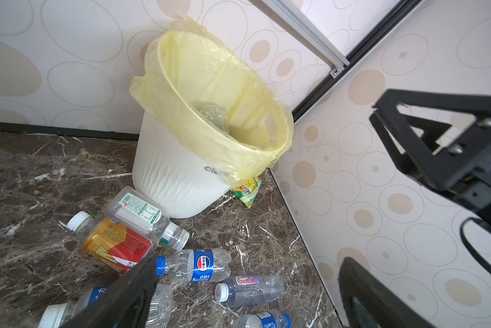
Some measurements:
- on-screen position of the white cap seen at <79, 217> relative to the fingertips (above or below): Above.
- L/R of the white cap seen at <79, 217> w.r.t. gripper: Left.
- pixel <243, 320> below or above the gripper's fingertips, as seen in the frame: Below.
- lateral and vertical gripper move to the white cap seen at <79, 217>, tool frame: 28.3 cm to the left, 12.8 cm down.
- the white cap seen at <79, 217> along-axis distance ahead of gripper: 18.2 cm.
